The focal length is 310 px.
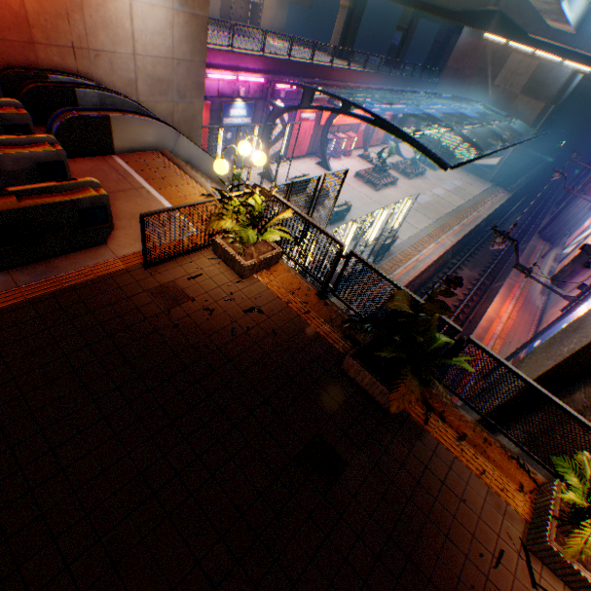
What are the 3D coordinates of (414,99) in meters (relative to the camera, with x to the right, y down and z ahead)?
(10.98, -18.10, 28.46)

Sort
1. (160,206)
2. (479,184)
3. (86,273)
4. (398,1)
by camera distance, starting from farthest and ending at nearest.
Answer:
1. (479,184)
2. (398,1)
3. (160,206)
4. (86,273)

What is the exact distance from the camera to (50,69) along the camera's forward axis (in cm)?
972

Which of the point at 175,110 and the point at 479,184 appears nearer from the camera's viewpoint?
the point at 175,110

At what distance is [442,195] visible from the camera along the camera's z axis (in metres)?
31.6

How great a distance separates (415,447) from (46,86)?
1188 centimetres

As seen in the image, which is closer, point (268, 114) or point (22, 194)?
point (22, 194)

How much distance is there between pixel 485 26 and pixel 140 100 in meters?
32.4

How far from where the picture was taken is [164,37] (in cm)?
1132

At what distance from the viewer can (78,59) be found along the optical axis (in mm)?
10048

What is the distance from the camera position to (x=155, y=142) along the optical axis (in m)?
9.05

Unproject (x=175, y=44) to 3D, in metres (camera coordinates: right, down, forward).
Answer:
(-4.55, -9.56, 11.73)

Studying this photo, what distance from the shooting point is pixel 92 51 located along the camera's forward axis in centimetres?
1016

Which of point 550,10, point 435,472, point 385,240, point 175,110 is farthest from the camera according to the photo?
point 550,10

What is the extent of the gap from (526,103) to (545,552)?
4495cm

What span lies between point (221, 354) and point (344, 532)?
2.90 metres

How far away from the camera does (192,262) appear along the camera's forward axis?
6384 mm

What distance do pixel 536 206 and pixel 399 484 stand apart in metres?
50.3

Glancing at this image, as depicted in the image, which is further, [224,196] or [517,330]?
[517,330]

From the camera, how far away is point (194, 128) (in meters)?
14.4

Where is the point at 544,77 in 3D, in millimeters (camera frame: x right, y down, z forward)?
(26337, -23060, 32431)

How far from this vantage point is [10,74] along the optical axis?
8.83 meters

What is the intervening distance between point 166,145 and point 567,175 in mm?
83996
